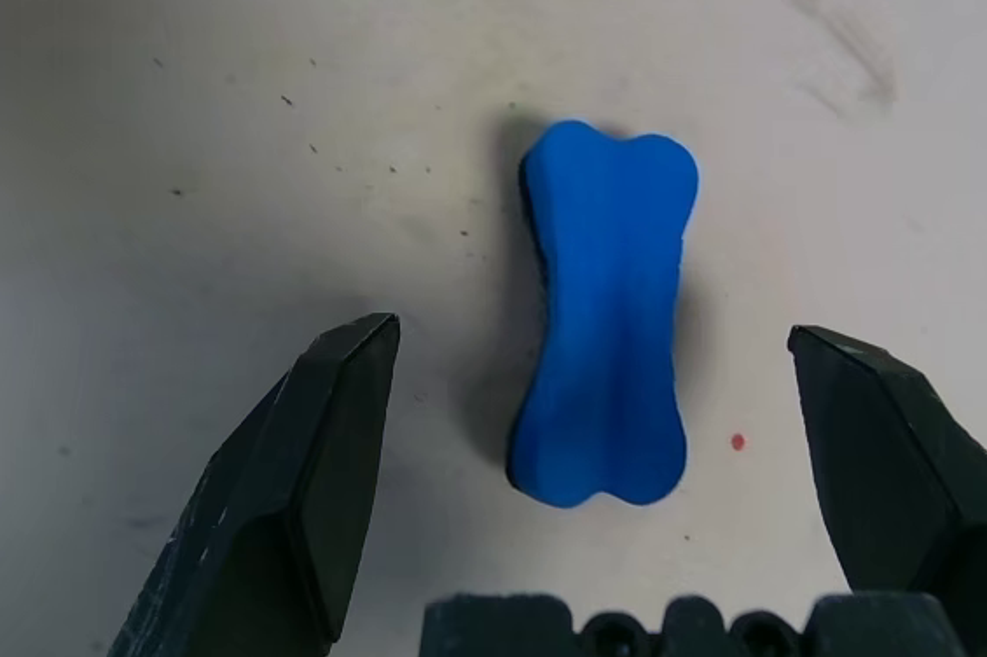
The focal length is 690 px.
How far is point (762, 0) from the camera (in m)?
0.149
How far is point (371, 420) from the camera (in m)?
0.104
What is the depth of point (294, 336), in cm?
12.1
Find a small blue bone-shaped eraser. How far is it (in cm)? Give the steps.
Location: (608, 336)
Opposite edges: (596, 493), (611, 135)
Size in pixels = sqrt((611 - 596)**2 + (493 - 135)**2) = 358 px
Real size ~ 6.5 cm
Distance from the camera = focal length * real size / size in pixels = 690 * 6.5 / 358 = 12.5 cm
